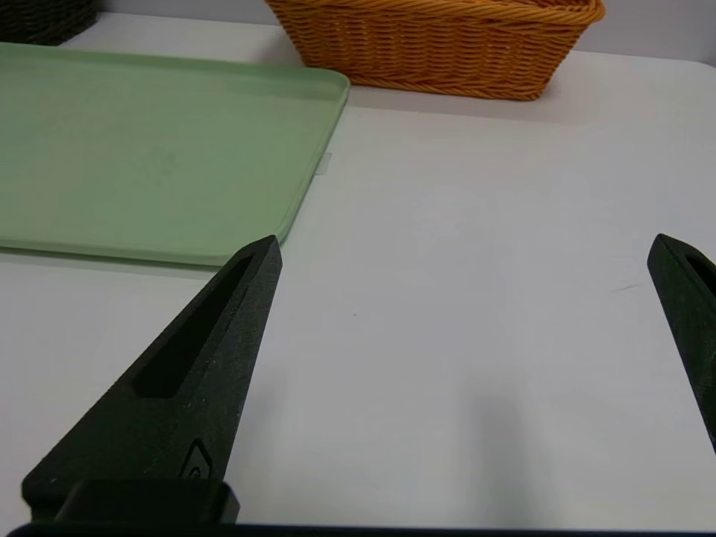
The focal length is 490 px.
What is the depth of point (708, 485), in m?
0.190
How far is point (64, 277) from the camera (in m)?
0.254
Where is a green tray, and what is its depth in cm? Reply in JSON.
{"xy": [121, 155], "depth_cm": 34.2}
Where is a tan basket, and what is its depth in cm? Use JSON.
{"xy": [459, 47], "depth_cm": 40.9}
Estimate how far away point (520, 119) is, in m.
0.424
